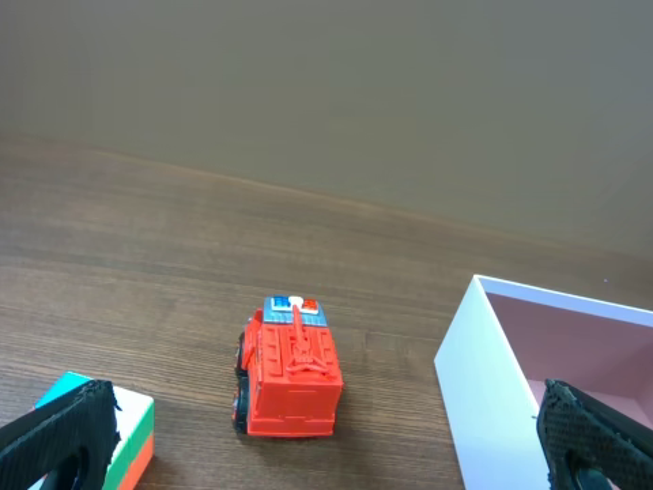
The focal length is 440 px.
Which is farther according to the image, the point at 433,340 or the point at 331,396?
the point at 433,340

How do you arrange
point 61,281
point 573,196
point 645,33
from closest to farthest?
point 61,281
point 645,33
point 573,196

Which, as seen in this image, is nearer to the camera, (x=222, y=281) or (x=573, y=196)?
(x=222, y=281)

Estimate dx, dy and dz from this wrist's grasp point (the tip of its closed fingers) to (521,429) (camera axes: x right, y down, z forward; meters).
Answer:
(0.102, 0.062, 0.132)

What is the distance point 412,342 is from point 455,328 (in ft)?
0.194

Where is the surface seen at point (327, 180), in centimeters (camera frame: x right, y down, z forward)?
(0.1, -9.0, 61.6)

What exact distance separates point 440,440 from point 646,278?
0.496 m

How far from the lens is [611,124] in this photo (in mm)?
574

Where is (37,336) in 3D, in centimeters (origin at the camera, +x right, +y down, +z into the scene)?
(-20.1, 6.4, 30.5)

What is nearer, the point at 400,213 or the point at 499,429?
the point at 499,429

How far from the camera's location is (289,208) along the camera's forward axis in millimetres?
561

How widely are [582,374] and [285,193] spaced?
15.71 inches

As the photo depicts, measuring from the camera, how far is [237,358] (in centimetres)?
32.7

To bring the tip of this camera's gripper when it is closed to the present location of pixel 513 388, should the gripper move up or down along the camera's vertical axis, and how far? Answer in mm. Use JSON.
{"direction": "down", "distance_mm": 46}

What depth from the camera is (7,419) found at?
0.821 ft

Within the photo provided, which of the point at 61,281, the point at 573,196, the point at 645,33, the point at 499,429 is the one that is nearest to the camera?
the point at 499,429

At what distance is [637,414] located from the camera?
1.193 feet

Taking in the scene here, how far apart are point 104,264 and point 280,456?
0.235m

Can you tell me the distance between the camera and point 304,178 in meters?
0.615

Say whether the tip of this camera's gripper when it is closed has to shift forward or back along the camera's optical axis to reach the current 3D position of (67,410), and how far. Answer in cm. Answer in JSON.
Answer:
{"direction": "back", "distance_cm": 1.7}

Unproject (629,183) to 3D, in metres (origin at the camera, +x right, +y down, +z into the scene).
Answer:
(0.429, -0.088, 0.617)

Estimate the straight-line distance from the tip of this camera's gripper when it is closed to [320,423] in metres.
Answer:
0.182

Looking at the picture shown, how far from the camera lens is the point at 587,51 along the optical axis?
528 mm

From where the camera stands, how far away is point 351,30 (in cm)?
51.8

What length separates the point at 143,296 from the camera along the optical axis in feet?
1.196

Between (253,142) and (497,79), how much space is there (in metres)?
0.319
